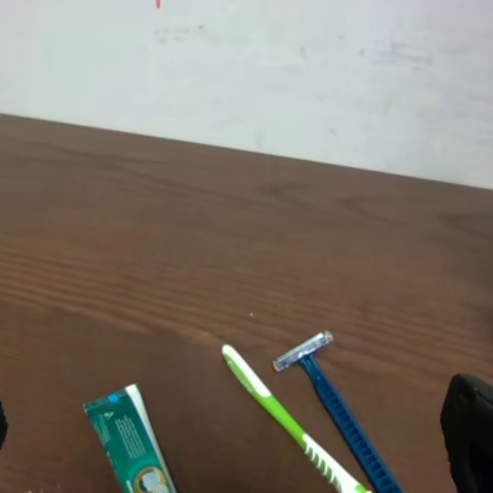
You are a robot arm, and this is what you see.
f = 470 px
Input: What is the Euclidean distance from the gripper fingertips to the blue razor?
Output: 20 cm
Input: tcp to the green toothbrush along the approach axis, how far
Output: 9 cm
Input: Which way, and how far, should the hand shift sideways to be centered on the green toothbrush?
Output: right by 7 cm
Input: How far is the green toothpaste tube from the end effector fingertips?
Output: 19 cm
